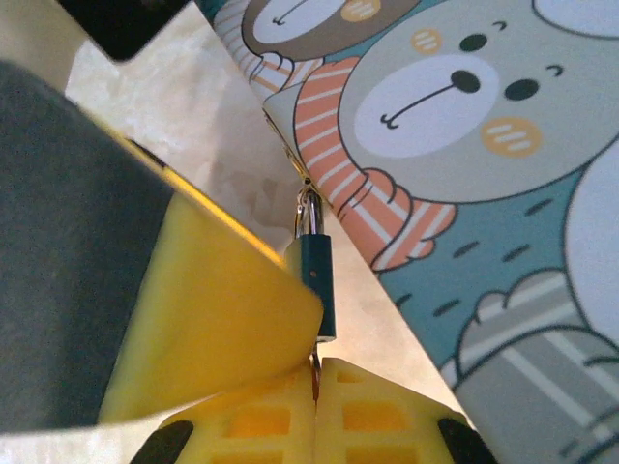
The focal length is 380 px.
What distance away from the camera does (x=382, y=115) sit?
62 mm

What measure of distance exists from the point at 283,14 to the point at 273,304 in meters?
0.07

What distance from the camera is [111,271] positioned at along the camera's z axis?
0.05 meters

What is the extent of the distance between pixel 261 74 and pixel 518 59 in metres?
0.05

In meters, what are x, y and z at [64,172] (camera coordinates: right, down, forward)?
(-0.035, -0.009, 0.054)

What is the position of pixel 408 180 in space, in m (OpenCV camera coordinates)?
(0.014, -0.008, 0.054)

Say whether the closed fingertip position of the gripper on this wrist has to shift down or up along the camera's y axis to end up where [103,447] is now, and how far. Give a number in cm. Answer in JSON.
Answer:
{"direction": "down", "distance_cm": 4.6}

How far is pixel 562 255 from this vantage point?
1.67 inches

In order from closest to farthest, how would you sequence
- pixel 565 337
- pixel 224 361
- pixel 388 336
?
pixel 565 337, pixel 224 361, pixel 388 336

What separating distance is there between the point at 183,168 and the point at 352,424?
0.17 metres

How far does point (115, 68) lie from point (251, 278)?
0.996 feet

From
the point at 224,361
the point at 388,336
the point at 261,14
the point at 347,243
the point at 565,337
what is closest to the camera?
the point at 565,337

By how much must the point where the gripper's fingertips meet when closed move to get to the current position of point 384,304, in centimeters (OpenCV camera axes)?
(2.4, -1.3, 3.1)

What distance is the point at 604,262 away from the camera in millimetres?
40

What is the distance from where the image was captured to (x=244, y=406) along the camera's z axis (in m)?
0.07

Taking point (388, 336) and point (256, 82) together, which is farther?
point (388, 336)

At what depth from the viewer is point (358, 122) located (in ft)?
0.21

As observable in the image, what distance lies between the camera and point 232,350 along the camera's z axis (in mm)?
62

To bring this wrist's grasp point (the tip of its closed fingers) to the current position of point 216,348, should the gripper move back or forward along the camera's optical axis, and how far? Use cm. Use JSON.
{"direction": "back", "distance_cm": 3.3}

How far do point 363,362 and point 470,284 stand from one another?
8.0 cm

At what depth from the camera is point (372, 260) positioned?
0.05 m

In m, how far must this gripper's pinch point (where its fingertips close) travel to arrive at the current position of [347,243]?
0.06

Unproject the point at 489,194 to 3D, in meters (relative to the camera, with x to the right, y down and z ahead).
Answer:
(0.023, -0.005, 0.048)

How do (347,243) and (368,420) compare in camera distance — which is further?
(347,243)

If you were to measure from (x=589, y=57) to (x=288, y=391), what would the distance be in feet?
0.24

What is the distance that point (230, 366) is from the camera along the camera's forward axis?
2.49 inches

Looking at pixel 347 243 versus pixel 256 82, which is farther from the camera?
pixel 347 243
